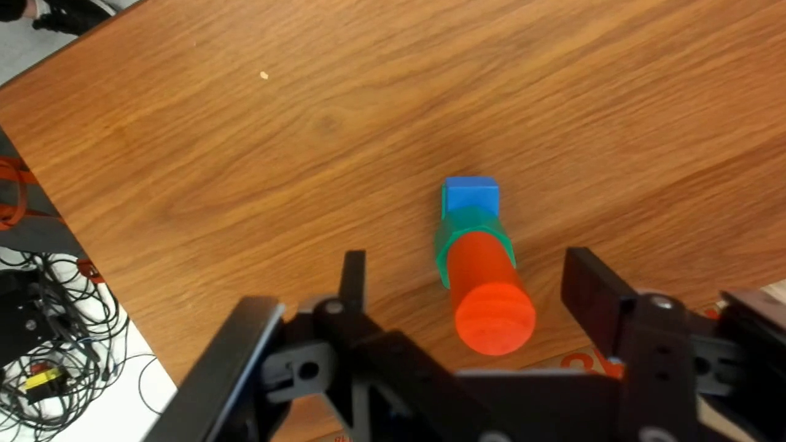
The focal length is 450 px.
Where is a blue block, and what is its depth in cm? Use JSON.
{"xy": [468, 191], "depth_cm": 25.9}
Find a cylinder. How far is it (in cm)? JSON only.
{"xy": [492, 304], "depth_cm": 17.5}
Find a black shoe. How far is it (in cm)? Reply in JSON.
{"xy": [80, 19], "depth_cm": 91.6}
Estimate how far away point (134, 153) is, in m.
0.315
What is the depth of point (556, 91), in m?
0.278
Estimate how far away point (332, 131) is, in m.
0.298
